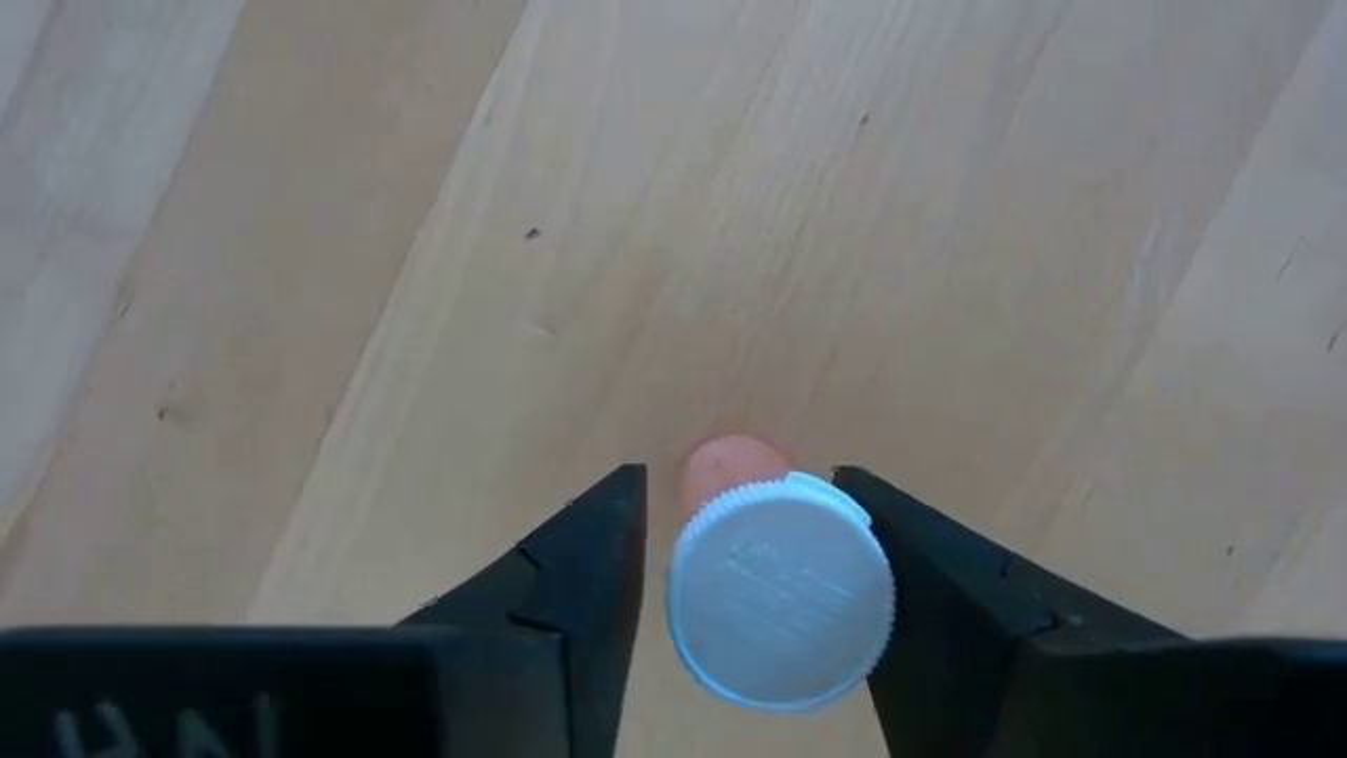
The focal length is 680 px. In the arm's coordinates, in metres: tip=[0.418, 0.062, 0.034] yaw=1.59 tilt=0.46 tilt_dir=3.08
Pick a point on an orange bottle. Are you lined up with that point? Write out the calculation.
Orange bottle: at (769, 580)
Where the gripper would land: (742, 504)
Gap right in the picture ≈ -0.001 m
Gap up in the picture ≈ -0.006 m
Picture right, in the arm's axes = (cos(yaw), sin(yaw)) = (cos(1.59), sin(1.59)) = (-0.019, 1.000)
Picture up, in the arm's axes = (-sin(yaw), cos(yaw)) = (-1.000, -0.019)
Move = gap right × picture right + gap up × picture up = -0.001 × (-0.019, 1.000) + (-0.006) × (-1.000, -0.019) = (0.006, -0.001) m
New position = tip + move = (0.418, 0.062) + (0.006, -0.001) = (0.424, 0.061) m
Distance to move = √(0.006² + (-0.001)²) = 0.006 m
Lined up (within 0.02 m)? 0.006 < 0.02, so yes
